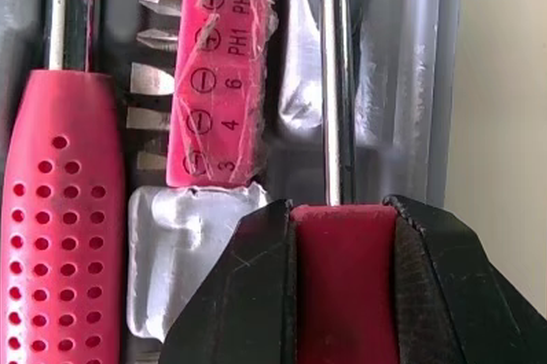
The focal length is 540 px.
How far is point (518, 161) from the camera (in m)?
0.13
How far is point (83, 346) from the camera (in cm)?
10.6
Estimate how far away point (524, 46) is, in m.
0.13
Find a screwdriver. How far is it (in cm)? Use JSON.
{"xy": [62, 235], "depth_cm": 10.3}
